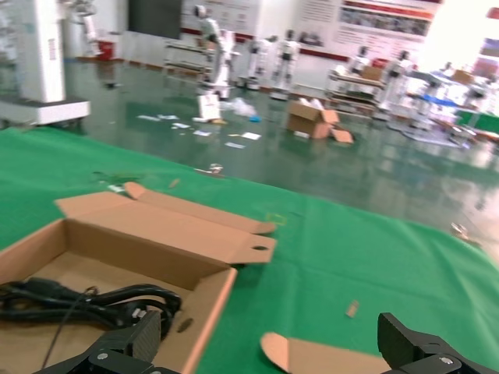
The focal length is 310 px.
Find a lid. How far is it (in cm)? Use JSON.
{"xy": [184, 233], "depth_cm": 46.1}
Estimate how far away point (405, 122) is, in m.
5.325
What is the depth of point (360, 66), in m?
5.311
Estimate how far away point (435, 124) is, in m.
5.254
